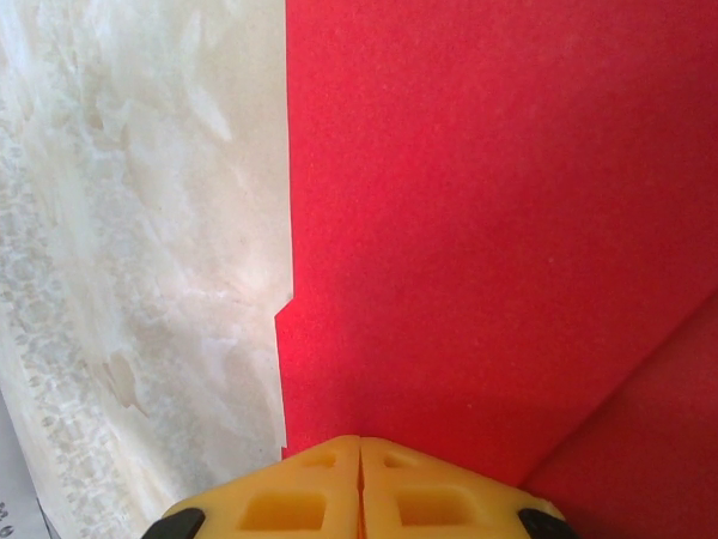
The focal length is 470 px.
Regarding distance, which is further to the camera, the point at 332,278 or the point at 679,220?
the point at 332,278

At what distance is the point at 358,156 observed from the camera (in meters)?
0.07

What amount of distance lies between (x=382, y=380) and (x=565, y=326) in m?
0.03

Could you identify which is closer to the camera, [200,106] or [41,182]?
[200,106]

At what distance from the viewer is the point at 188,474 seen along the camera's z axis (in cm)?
16.6

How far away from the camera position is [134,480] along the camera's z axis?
22.2 centimetres

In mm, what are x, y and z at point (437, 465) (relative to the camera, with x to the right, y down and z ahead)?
(13, 32, 75)

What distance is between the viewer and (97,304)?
0.19 meters

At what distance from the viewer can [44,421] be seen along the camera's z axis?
1.227 ft

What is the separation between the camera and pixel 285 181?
3.42 inches

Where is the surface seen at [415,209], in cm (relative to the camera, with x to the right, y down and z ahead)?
(0.8, -0.9, 7.0)

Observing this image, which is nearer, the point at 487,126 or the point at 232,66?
the point at 487,126

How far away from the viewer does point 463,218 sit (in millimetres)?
65

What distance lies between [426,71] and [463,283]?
1.16 inches

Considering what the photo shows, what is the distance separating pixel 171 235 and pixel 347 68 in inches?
3.00

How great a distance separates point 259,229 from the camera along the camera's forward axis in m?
0.10

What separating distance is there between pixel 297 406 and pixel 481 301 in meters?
0.05

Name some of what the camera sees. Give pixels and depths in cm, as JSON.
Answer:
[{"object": "red sheet", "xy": [494, 204], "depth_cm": 6.2}]
